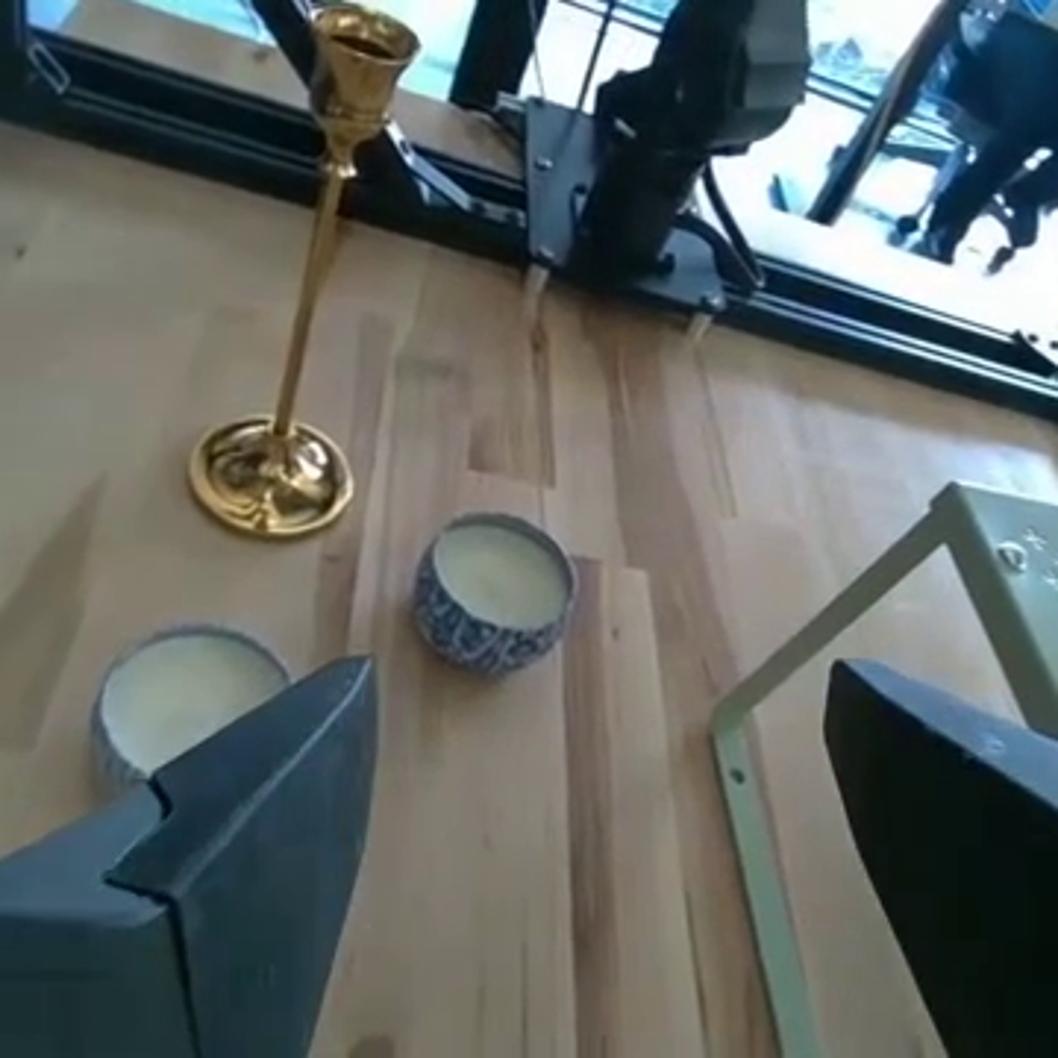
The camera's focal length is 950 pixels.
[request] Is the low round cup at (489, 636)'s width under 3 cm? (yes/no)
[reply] no
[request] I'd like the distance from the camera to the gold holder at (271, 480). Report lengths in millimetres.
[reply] 386 mm
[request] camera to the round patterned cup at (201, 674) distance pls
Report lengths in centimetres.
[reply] 30.3 cm
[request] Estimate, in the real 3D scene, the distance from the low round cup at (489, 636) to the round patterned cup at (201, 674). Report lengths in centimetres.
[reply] 10.2 cm
